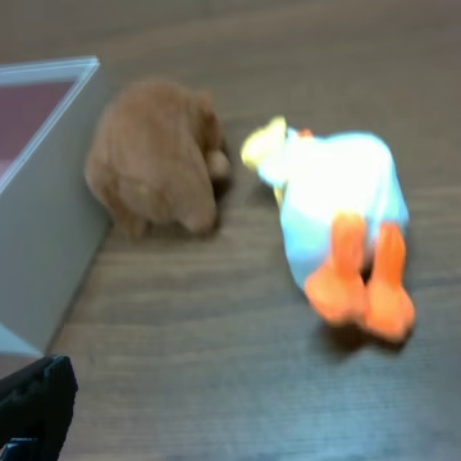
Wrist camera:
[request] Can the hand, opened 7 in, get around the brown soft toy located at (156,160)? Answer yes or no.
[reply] yes
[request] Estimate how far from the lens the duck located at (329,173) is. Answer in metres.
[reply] The duck located at (329,173) sits about 0.219 m away.
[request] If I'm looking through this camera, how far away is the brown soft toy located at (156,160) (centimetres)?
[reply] Approximately 26.3 cm.
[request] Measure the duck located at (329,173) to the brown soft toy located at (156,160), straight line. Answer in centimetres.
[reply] That's roughly 11.2 cm.
